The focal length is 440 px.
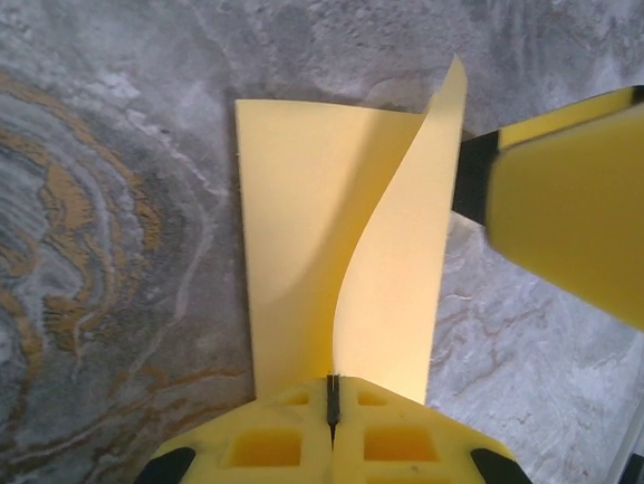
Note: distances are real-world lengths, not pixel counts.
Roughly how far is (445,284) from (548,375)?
11.9 centimetres

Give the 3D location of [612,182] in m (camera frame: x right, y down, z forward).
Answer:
(0.034, -0.007, 0.050)

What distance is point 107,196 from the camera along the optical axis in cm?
7.1

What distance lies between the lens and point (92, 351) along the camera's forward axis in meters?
0.071

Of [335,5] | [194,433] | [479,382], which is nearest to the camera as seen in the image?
[194,433]

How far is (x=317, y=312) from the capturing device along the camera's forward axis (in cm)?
10.2

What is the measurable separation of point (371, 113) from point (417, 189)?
2.6cm

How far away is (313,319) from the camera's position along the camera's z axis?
4.00 inches

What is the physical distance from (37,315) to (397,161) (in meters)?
0.087

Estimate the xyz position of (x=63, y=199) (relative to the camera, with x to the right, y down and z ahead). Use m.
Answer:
(-0.039, -0.006, 0.067)

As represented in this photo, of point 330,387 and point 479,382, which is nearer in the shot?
point 330,387

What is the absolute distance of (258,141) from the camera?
0.089 m

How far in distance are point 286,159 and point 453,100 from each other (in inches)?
2.68

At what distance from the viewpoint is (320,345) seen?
10.4 cm

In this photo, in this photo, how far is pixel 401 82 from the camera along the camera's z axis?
0.393 ft

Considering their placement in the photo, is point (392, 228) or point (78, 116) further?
point (392, 228)

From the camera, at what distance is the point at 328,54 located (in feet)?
0.331

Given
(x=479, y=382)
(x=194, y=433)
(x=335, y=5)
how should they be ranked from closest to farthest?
(x=194, y=433), (x=335, y=5), (x=479, y=382)

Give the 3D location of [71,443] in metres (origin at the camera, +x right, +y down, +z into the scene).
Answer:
(-0.040, 0.032, 0.070)

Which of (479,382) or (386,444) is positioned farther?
(479,382)

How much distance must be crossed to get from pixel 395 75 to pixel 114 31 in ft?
0.240

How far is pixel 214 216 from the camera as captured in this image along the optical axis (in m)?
0.085
